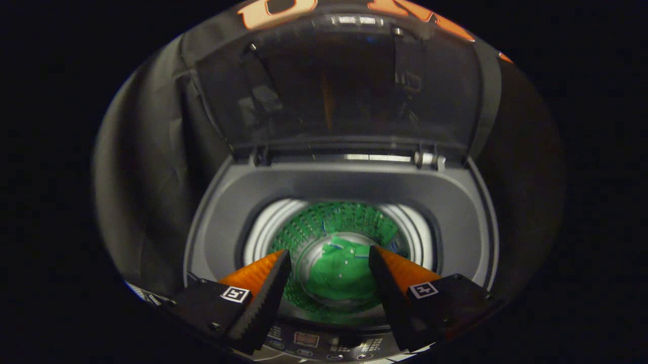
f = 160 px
How far away from the viewer does the spot at pixel column 265, row 268 sit? A rough figure will do.
107 millimetres.

What is the distance between the camera and the spot at pixel column 230, row 282? A rough figure will do.
77 millimetres.

What is the Euclidean distance between the spot at pixel column 265, row 268 and the spot at pixel column 230, row 282? A rough figure will do.
36 millimetres.

